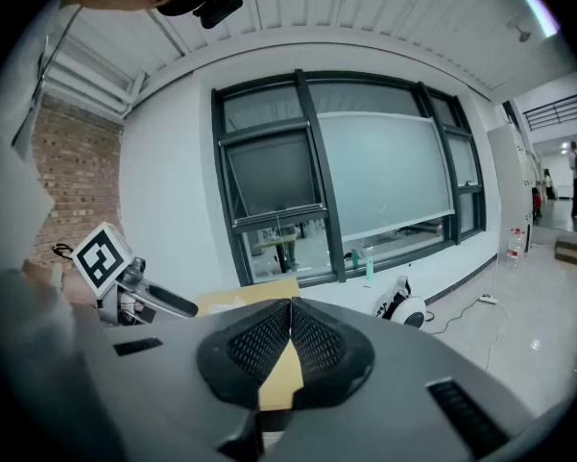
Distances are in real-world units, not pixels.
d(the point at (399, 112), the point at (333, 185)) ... 1.33 meters
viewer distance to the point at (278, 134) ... 1.24 meters
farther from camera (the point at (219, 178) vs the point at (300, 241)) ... The point at (300, 241)
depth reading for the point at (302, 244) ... 1.51 meters
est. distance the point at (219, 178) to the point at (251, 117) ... 0.78 meters
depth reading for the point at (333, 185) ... 1.27 meters
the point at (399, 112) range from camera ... 1.16 meters
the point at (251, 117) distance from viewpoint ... 1.29 meters
